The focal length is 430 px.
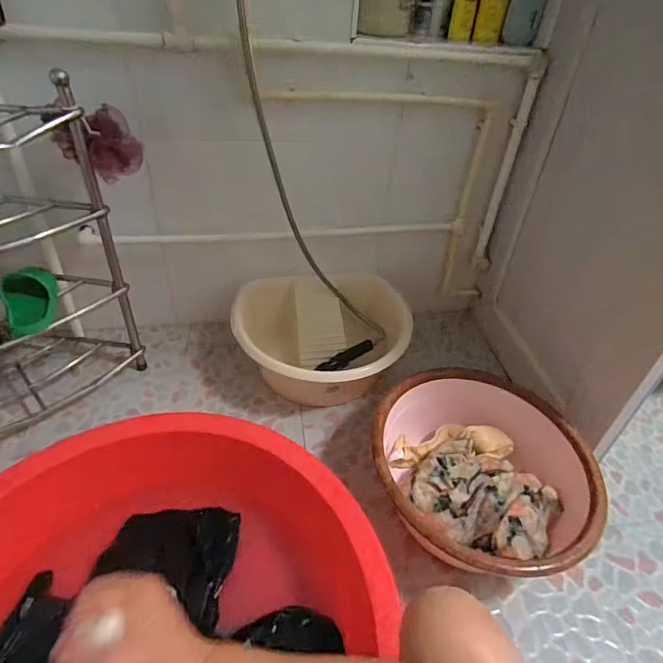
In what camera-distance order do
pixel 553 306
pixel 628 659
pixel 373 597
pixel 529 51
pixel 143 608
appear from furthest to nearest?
pixel 553 306, pixel 529 51, pixel 628 659, pixel 373 597, pixel 143 608

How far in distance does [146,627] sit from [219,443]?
519 millimetres

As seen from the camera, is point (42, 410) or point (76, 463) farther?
point (42, 410)

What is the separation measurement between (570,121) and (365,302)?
0.61 meters

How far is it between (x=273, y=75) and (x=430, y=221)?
21.33 inches

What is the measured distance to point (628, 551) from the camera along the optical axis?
0.86m

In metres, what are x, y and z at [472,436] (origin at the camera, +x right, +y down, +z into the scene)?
(0.297, 0.216, 0.925)

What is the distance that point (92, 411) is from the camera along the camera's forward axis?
99.0 cm

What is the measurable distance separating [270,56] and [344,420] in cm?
81.3

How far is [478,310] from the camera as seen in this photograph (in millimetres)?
1255

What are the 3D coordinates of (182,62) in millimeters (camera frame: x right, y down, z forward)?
(-295, -534, 796)

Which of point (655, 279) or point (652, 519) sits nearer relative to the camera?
point (655, 279)

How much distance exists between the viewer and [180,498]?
803 millimetres

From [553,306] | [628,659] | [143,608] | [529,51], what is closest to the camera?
[143,608]

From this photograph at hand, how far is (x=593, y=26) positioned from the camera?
776mm

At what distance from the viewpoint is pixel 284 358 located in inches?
43.07

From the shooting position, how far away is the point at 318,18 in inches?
32.15

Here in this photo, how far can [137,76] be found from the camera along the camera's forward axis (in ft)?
2.60

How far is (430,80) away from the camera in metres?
0.89

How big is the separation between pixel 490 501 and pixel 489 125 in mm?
800

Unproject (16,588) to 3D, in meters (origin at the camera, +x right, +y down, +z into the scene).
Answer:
(-0.473, 0.381, 0.676)

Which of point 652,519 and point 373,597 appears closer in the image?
point 373,597

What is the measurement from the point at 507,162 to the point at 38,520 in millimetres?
1201
